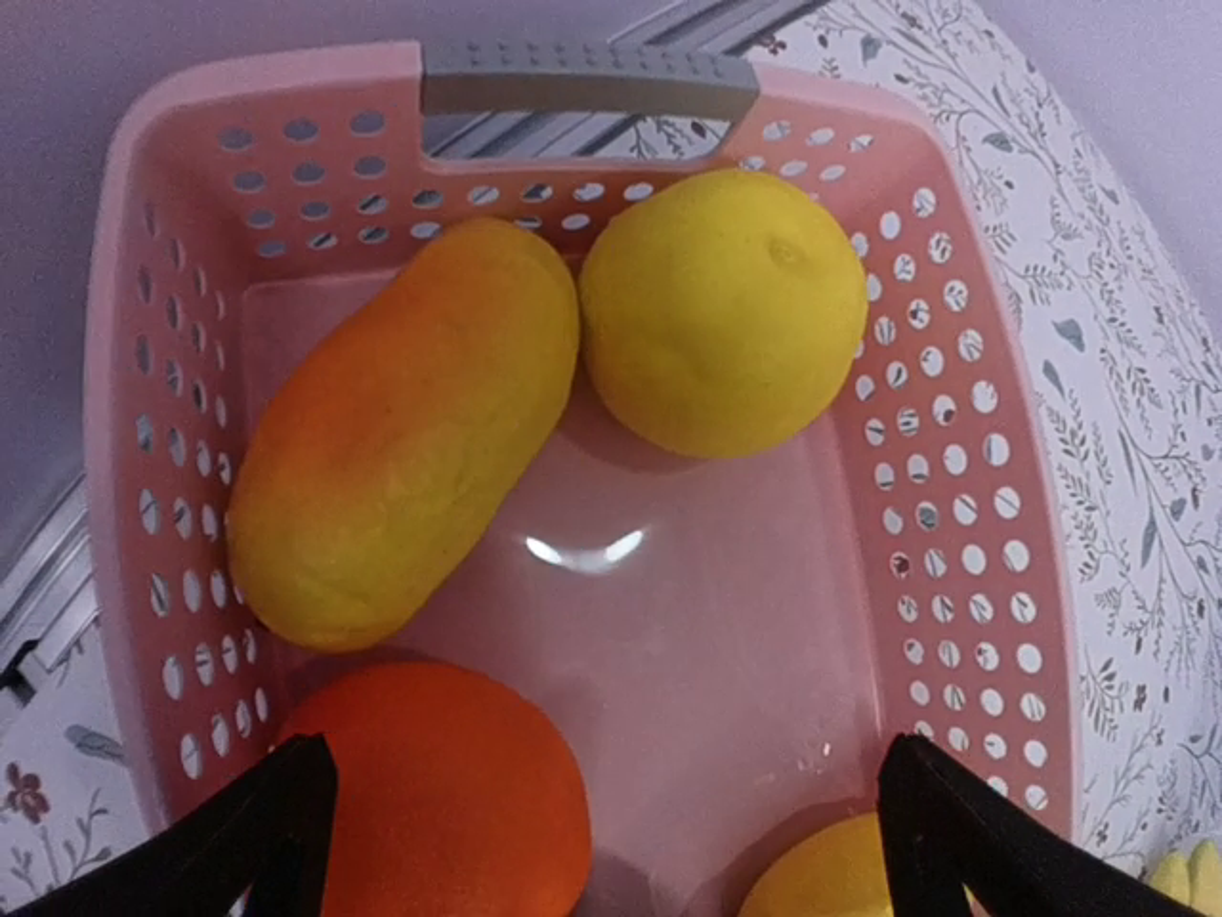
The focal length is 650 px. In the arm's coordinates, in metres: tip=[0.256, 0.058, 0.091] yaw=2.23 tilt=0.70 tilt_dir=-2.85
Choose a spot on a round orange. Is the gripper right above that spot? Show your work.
Round orange: at (430, 793)
Where the gripper would land: (552, 723)
Offset right in the image: about -0.027 m
Offset up in the image: about -0.009 m
Image right, in the arm's axes = (cos(yaw), sin(yaw)) = (cos(2.23), sin(2.23)) = (-0.612, 0.790)
Image up, in the arm's axes = (-sin(yaw), cos(yaw)) = (-0.790, -0.612)
Move = offset right * image right + offset up * image up = -0.027 * (-0.612, 0.790) + (-0.009) * (-0.790, -0.612) = (0.024, -0.016) m
Goal = tip + move = (0.256, 0.058) + (0.024, -0.016) = (0.280, 0.042) m
Distance to move = sqrt(0.024^2 + (-0.016)^2) = 0.029 m
Lined up (within 0.02 m)? 0.029 >= 0.02, so no
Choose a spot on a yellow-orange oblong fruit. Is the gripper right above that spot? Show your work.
Yellow-orange oblong fruit: at (392, 430)
Where the gripper would land: (552, 723)
Offset right in the image: about -0.036 m
Offset up in the image: about 0.062 m
Image right, in the arm's axes = (cos(yaw), sin(yaw)) = (cos(2.23), sin(2.23)) = (-0.612, 0.790)
Image up, in the arm's axes = (-sin(yaw), cos(yaw)) = (-0.790, -0.612)
Move = offset right * image right + offset up * image up = -0.036 * (-0.612, 0.790) + 0.062 * (-0.790, -0.612) = (-0.027, -0.066) m
Goal = tip + move = (0.256, 0.058) + (-0.027, -0.066) = (0.229, -0.008) m
Distance to move = sqrt((-0.027)^2 + (-0.066)^2) = 0.071 m
Lined up (within 0.02 m)? 0.071 >= 0.02, so no
